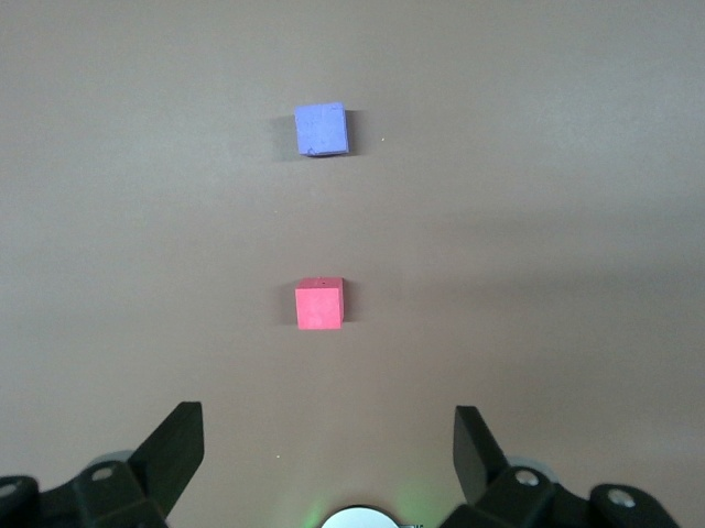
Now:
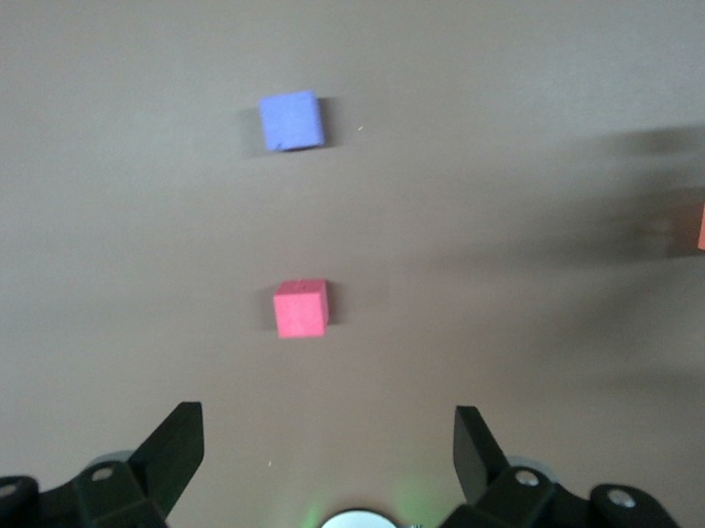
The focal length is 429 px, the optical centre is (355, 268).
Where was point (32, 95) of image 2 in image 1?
[85, 96]
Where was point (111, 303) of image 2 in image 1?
[139, 292]
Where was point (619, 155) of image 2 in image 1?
[618, 174]
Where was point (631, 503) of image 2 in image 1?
on the gripper
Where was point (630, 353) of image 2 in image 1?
[626, 361]
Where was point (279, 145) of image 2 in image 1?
[309, 150]
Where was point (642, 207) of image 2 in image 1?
[638, 223]
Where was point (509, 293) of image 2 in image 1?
[514, 298]
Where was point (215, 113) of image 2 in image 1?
[250, 120]
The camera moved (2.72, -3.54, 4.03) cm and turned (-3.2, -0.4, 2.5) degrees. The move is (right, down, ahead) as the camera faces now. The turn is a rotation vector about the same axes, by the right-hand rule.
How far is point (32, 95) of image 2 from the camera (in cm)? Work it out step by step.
In image 1: (85, 96)
Lens distortion: small
Without the rotation = (85, 96) rotated by (3.2, 0.4, -2.5) degrees = (75, 81)
Parallax in x = 75 − 32 = 43 px
Pixels from centre = 75 − 355 = -280 px
Depth = (focal length × move right − pixels from centre × move ahead) ÷ parallax = (429 × 2.72 − (-280) × 4.03) ÷ 43 = (1166.88 − (-1128.4)) ÷ 43 = 2295.28 ÷ 43 = 53.4 cm
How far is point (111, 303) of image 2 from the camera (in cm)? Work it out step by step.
In image 1: (139, 292)
Lens distortion: small
Without the rotation = (139, 292) rotated by (3.2, 0.4, -2.5) degrees = (144, 277)
Parallax in x = 144 − 111 = 33 px
Pixels from centre = 144 − 355 = -211 px
Depth = (focal length × move right − pixels from centre × move ahead) ÷ parallax = (429 × 2.72 − (-211) × 4.03) ÷ 33 = (1166.88 − (-850.33)) ÷ 33 = 2017.21 ÷ 33 = 61.1 cm
